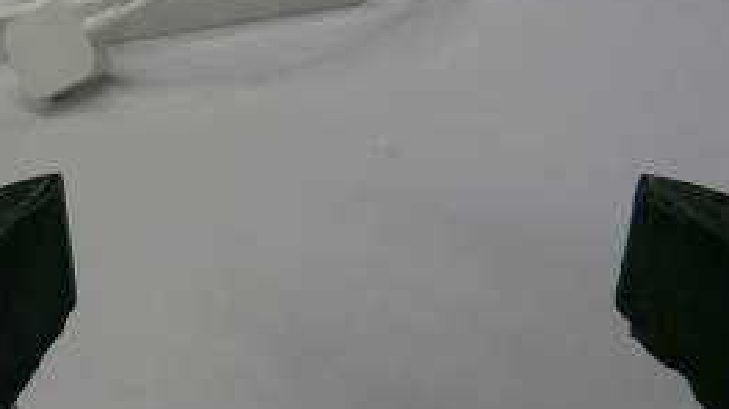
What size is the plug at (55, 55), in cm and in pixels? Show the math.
True span ≈ 3.6 cm
Opposite edges: (34, 11), (72, 88)
Apparent span = √((72 − 34)² + (88 − 11)²) = 86 px
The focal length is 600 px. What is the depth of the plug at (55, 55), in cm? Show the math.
Depth = focal length × true span ÷ apparent span = 600 × 3.6 ÷ 86 = 25.1 cm
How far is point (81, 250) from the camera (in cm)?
19.8
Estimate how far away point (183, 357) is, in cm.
16.3
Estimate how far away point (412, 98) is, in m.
0.232
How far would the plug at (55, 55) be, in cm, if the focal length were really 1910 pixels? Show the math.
Depth = focal length × true span ÷ apparent span = 1910 × 3.6 ÷ 86 = 80.0 cm
